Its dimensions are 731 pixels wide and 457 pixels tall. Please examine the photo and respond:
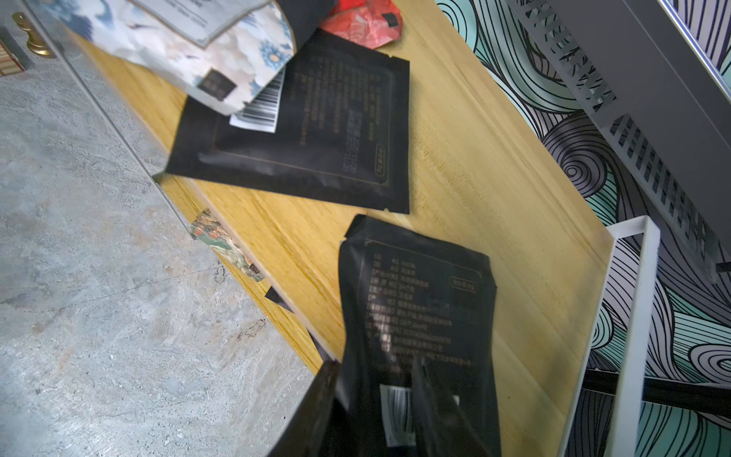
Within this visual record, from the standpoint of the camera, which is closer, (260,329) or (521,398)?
(521,398)

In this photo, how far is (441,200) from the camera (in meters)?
0.127

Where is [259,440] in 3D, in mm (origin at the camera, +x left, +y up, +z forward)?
(149, -263, 337)

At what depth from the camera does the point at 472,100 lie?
0.158 m

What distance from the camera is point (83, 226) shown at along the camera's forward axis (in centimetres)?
32.3

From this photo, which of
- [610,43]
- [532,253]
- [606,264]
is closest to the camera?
[532,253]

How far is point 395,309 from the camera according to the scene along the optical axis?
9.0 cm

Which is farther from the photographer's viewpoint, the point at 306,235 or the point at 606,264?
the point at 606,264

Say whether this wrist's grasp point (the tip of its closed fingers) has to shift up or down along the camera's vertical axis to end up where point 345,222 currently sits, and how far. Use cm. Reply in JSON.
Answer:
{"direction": "up", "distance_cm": 5.2}

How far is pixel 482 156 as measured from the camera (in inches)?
5.84

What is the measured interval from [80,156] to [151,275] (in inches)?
6.89

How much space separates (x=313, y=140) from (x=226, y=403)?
0.375 meters

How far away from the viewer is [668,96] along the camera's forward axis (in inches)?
8.32

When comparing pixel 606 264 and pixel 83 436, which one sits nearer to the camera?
pixel 606 264

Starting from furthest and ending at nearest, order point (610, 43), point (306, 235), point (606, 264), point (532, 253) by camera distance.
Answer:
point (610, 43) → point (606, 264) → point (532, 253) → point (306, 235)

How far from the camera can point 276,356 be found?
37.0 centimetres

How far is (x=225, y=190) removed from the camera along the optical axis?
0.291ft

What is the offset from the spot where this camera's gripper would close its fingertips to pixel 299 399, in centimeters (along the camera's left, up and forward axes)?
(10.5, -18.1, 27.1)

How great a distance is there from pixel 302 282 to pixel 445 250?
2.38 inches

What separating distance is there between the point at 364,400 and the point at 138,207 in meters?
0.426

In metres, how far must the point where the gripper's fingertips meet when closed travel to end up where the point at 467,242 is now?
0.070

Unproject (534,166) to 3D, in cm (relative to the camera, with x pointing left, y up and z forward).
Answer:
(-10.6, 3.5, 16.7)

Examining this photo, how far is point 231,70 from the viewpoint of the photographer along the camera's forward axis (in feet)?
0.314

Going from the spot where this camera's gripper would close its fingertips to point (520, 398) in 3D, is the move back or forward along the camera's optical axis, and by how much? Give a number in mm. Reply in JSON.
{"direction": "forward", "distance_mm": 21}

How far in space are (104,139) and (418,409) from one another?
0.502 metres

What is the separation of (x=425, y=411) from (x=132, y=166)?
472 millimetres

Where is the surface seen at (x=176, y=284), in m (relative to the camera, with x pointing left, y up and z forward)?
(0.263, -0.074, 0.345)
